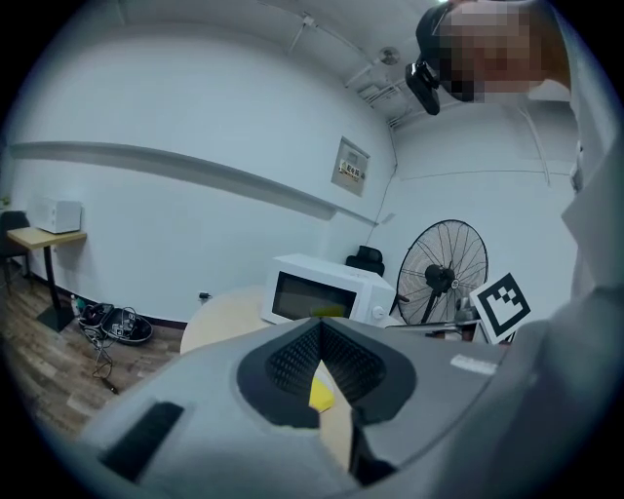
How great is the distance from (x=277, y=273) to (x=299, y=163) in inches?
42.43

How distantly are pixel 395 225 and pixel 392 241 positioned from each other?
0.652ft

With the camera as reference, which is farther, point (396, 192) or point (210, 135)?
point (396, 192)

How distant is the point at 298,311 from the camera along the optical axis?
1.606 feet

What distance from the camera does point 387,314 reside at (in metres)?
0.424

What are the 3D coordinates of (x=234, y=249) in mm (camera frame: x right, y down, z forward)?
(-697, 13, 1183)

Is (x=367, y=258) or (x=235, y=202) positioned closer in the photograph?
(x=235, y=202)

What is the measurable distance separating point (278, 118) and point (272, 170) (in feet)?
1.641

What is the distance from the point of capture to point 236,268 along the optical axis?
121.1cm

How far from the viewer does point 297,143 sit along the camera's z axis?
3.741ft

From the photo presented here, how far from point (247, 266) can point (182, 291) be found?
0.631 meters

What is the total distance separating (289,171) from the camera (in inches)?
45.30

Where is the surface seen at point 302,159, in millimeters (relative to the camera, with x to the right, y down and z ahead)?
(-108, -785, 1189)

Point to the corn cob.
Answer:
(320, 395)

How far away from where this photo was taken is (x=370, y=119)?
1503 mm

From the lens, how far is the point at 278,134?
3.428ft

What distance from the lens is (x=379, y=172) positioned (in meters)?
1.696

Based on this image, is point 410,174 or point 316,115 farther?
point 410,174
